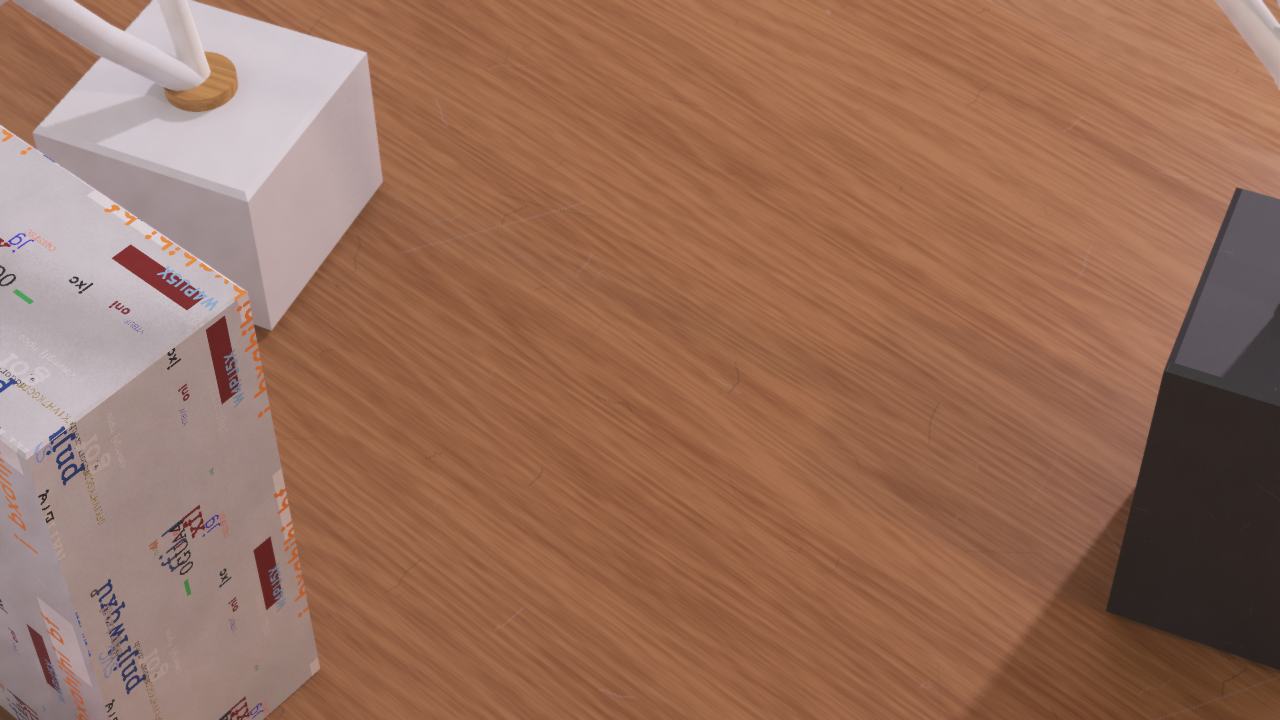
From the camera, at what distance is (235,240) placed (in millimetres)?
750

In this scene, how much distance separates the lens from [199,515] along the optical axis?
59.9cm

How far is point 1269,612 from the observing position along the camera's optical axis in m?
0.668

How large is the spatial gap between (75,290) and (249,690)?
0.487 ft

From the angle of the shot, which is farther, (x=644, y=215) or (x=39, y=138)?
(x=644, y=215)

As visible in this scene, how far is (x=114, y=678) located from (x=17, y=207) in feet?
0.408

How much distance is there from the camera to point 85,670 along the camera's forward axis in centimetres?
60.1

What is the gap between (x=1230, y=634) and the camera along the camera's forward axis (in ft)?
2.237

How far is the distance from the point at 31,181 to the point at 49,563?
9.9 cm

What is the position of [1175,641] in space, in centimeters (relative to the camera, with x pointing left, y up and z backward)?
(-16.0, -8.4, -69.3)

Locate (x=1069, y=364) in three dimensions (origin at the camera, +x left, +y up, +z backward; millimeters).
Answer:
(-142, -1, -768)

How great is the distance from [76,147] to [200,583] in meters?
0.198

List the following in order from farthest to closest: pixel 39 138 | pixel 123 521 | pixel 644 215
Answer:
pixel 644 215
pixel 39 138
pixel 123 521

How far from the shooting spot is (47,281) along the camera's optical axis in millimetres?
570

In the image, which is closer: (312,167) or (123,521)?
(123,521)

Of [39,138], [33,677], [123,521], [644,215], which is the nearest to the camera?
[123,521]

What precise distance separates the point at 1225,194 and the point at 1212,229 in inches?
0.75

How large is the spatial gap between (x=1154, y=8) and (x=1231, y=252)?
1.429 meters

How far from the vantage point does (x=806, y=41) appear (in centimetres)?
87.7

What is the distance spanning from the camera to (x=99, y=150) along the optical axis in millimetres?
748

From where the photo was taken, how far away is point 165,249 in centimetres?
57.7

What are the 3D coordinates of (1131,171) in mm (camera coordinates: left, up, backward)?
(-175, 67, -829)
